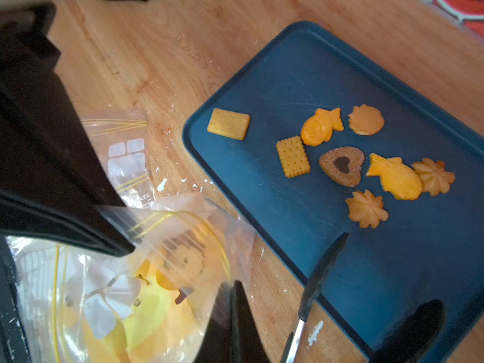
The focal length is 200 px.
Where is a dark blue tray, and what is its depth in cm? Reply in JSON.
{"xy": [261, 78], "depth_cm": 31.2}
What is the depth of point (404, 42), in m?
0.302
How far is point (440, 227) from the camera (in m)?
0.236
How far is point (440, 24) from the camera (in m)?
0.303
